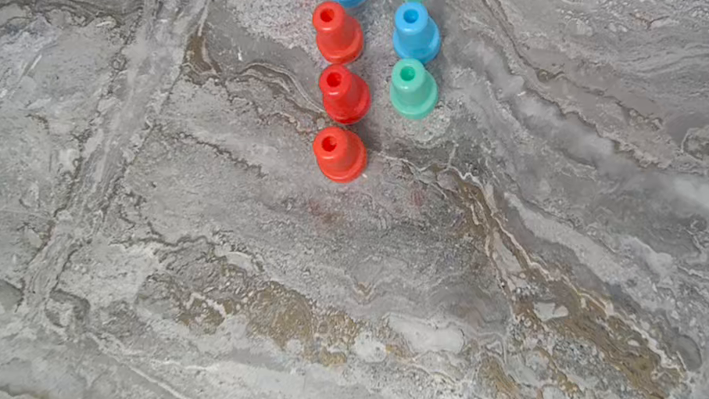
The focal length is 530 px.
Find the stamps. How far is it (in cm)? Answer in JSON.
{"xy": [345, 95], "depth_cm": 26.5}
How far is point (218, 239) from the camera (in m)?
0.286
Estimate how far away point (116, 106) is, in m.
0.310
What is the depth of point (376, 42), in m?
0.304
